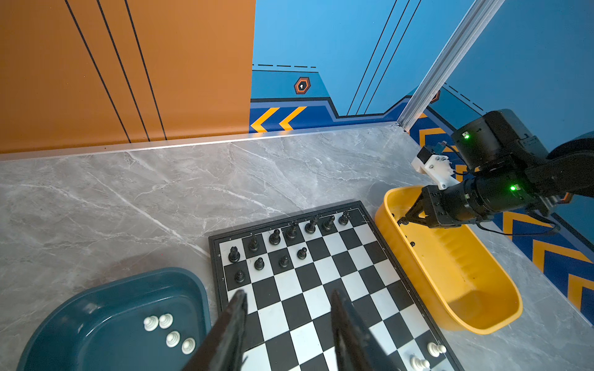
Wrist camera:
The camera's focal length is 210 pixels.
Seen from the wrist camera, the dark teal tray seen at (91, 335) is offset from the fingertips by 24 cm to the left.
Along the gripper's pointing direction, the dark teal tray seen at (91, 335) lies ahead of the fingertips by 9 cm.
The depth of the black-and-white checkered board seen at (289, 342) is 28 cm.
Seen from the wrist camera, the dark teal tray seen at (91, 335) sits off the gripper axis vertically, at 19 cm down.
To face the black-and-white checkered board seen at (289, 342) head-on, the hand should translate 0 cm to the right and 22 cm down.
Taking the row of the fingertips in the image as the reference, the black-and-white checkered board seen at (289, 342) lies below it.
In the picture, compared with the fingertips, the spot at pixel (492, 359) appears lower.
